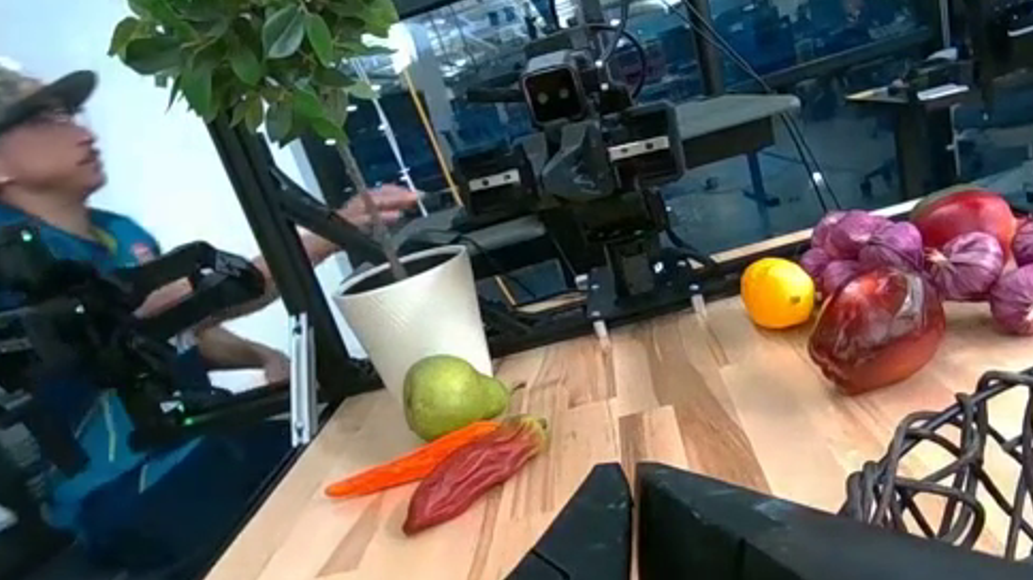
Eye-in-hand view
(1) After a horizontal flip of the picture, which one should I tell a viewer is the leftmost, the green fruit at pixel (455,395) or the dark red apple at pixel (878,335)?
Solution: the dark red apple
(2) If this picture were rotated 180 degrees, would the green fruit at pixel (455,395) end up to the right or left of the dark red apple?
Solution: right
